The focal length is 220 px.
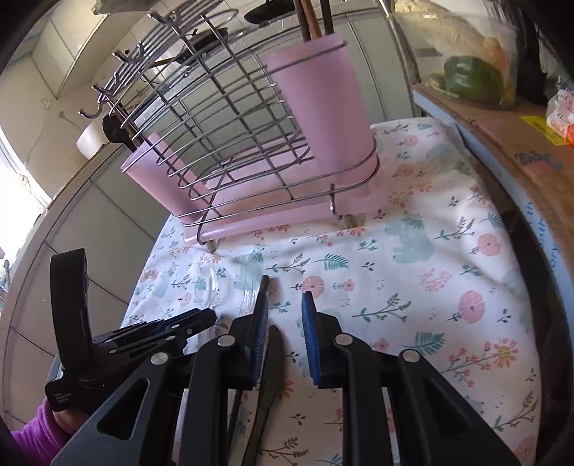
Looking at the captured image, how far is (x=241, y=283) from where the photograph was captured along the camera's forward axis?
22.7 centimetres

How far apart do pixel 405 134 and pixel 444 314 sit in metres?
0.231

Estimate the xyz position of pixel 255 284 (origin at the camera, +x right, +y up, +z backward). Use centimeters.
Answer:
(-3.1, -4.0, -21.8)

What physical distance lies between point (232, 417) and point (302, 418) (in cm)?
5.8

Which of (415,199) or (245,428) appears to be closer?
(245,428)

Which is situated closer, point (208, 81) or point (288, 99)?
point (288, 99)

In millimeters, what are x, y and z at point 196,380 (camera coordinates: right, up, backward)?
(-28, -43, -56)

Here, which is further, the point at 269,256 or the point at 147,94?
the point at 147,94

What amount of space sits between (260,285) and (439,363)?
168 millimetres

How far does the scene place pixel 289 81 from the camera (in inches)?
4.51

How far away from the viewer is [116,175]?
0.776 meters

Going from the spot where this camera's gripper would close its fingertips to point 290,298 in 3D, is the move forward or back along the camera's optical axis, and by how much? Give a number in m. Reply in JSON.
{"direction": "forward", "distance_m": 0.063}

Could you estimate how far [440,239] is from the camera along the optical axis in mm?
155

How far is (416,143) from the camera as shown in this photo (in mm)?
219

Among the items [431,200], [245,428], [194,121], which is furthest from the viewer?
[194,121]

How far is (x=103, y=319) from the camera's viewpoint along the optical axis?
24.08 inches

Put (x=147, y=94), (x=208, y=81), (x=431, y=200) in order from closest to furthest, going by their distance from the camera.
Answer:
(x=431, y=200)
(x=208, y=81)
(x=147, y=94)

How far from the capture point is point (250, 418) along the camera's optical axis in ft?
0.427

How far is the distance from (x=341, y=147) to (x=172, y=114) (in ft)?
3.327

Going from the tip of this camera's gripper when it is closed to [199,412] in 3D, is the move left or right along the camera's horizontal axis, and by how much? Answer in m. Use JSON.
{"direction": "left", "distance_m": 0.025}

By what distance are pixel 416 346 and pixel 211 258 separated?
241mm

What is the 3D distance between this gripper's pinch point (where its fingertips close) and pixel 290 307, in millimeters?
59

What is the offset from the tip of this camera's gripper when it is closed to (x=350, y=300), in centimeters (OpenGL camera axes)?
(5.0, -0.8, -3.6)

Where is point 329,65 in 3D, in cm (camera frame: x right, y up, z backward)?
(2.7, 11.1, -10.1)

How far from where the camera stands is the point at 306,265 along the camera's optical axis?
0.678 feet

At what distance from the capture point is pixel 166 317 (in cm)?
25.0

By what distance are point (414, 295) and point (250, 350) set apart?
0.416ft
